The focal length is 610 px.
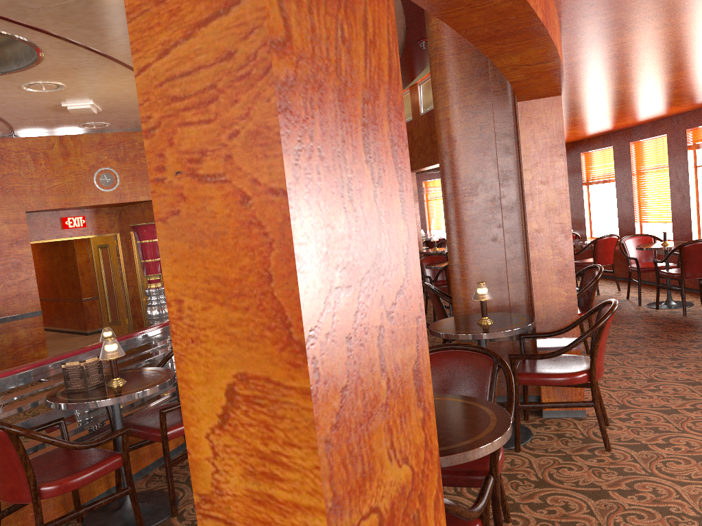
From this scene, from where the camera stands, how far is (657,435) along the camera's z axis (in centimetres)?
354

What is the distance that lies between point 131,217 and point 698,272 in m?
8.66

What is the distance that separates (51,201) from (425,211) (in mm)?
6038

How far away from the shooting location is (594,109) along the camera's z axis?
6194 mm

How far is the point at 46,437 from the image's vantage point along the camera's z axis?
8.38ft

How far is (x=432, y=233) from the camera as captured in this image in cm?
1071

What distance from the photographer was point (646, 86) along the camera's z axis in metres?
5.05

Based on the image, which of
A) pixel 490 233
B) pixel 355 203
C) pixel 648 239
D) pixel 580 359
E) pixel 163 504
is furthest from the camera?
pixel 648 239

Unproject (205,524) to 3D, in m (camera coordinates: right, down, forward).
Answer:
(-0.23, 0.40, 0.95)

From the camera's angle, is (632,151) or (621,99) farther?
(632,151)

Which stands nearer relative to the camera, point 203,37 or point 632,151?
point 203,37

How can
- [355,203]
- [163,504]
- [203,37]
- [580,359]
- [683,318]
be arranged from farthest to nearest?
[683,318], [580,359], [163,504], [355,203], [203,37]

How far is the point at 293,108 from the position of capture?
30.9 inches

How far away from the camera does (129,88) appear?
7064 mm

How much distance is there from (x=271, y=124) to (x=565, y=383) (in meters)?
3.05

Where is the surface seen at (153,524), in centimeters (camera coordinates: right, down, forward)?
(-101, 129, 311)

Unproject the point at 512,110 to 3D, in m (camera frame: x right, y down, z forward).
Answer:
(1.10, -1.10, 4.14)

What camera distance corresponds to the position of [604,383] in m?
4.56

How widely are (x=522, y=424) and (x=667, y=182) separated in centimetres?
571

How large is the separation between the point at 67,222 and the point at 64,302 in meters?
3.57

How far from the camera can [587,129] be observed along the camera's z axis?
8139 mm

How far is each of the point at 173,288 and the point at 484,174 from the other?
142 inches
